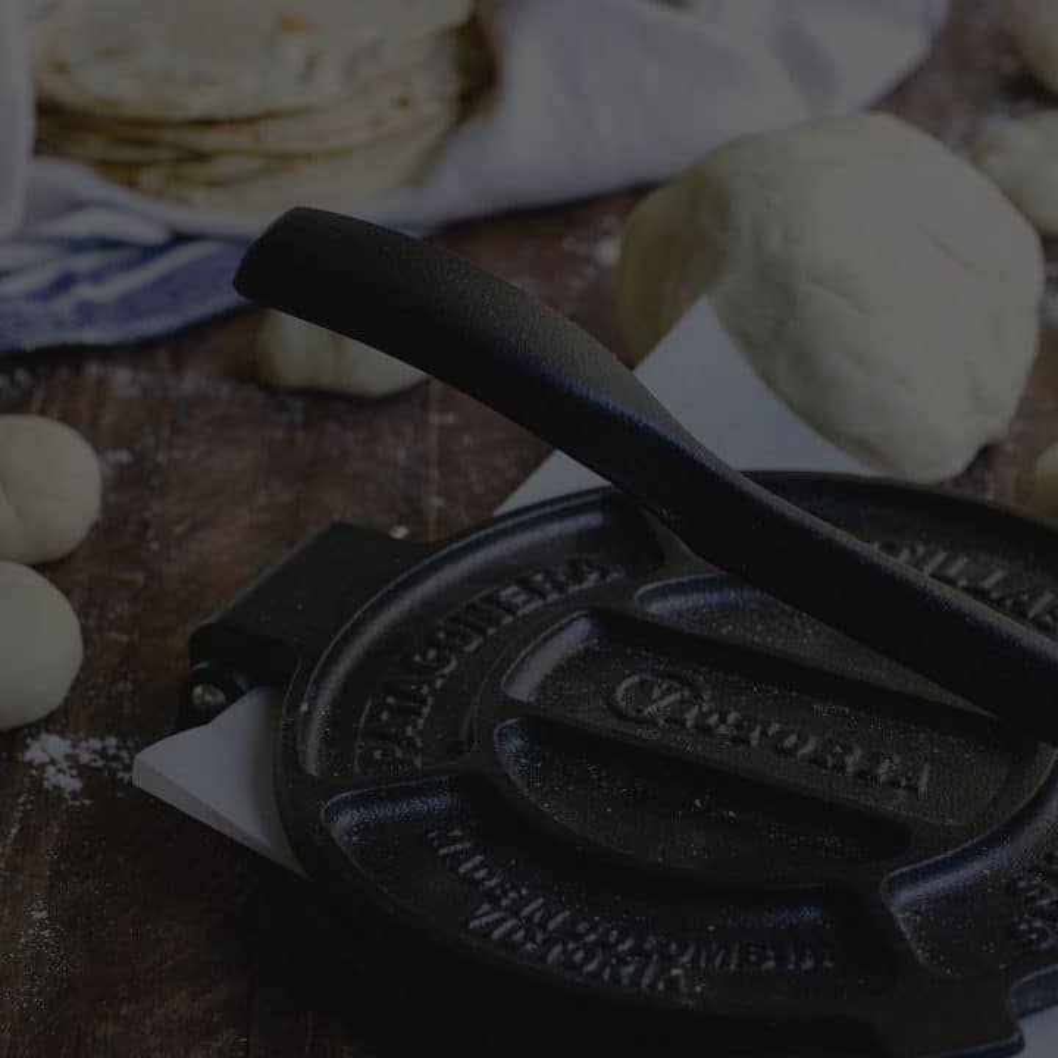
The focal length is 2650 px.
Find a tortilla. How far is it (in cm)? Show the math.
Pixel: (282, 130)
Opposite edges: (49, 147), (485, 77)
Size in the image = sqrt((485 - 49)^2 + (147 - 77)^2) = 442 px
Real size ≈ 14.8 cm
Distance from the camera = focal length * real size / size in the image = 2650 * 14.8 / 442 = 88.7 cm
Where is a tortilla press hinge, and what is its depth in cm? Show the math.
Pixel: (287, 614)
Opposite edges: (181, 703), (387, 535)
Size in the image = sqrt((387 - 181)^2 + (703 - 535)^2) = 266 px
Real size ≈ 6.5 cm
Distance from the camera = focal length * real size / size in the image = 2650 * 6.5 / 266 = 64.8 cm
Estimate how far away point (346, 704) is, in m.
0.626
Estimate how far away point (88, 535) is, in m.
0.753
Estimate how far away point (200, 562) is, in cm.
74.4
